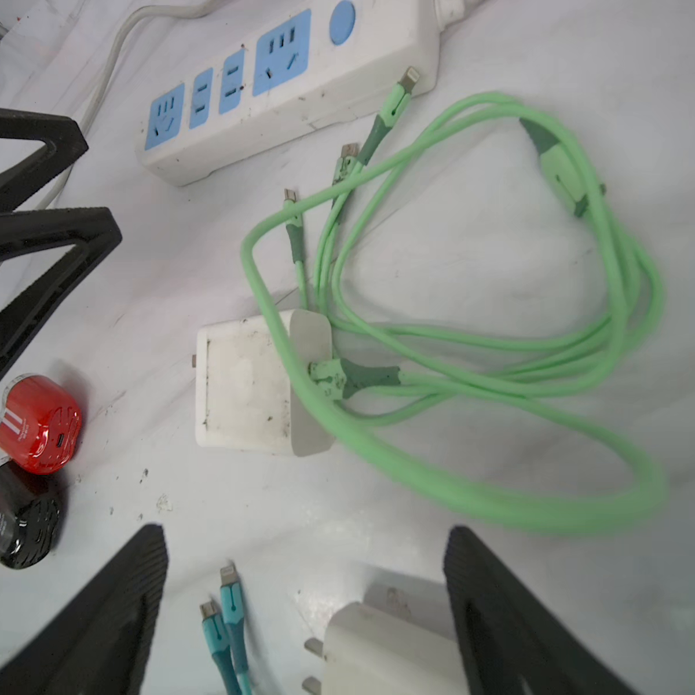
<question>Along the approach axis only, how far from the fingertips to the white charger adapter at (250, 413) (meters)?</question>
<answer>Approx. 0.063 m.</answer>
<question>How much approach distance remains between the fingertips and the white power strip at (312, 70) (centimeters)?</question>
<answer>Approx. 15.2 cm.</answer>
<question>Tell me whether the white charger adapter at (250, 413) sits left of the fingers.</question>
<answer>Yes.</answer>
